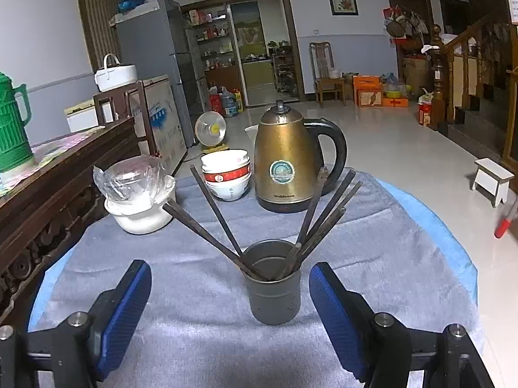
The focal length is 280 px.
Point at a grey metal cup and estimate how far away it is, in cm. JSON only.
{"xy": [273, 300], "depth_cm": 32.9}
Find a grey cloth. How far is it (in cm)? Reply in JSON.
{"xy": [206, 380], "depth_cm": 29.4}
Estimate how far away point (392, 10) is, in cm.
339.0
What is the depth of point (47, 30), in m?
1.59
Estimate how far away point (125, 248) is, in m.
0.59
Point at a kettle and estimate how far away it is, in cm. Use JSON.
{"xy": [288, 151], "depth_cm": 54.9}
